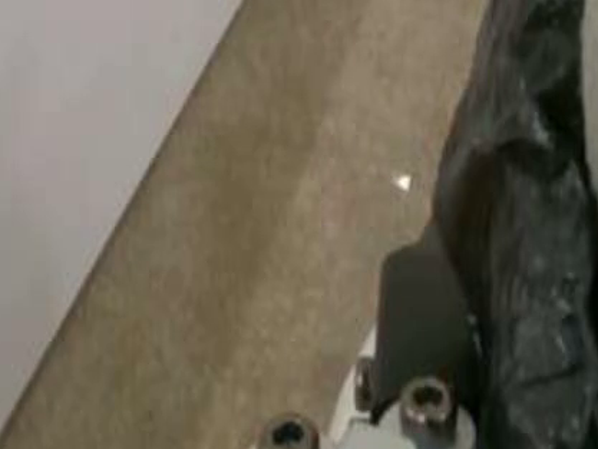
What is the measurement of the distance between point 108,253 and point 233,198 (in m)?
0.12

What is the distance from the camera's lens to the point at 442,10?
88.1cm

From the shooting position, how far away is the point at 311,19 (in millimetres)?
869

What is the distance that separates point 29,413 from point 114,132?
0.19 m

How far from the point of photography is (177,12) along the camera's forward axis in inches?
28.53

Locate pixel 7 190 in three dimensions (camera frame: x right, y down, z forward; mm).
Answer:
(-202, -18, 545)

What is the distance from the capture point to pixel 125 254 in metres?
0.69

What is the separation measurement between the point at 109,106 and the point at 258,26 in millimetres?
264

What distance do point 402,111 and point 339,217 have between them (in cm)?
14.1

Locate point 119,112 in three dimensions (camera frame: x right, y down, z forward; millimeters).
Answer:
(-153, -74, 661)

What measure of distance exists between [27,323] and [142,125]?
0.584 feet

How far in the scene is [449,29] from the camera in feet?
2.83

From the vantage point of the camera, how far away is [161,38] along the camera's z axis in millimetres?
702

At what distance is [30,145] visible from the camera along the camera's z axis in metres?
0.56

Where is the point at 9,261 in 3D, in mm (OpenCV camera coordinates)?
(-206, 20, 559)

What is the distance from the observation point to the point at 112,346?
637 millimetres

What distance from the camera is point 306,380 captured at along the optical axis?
616mm
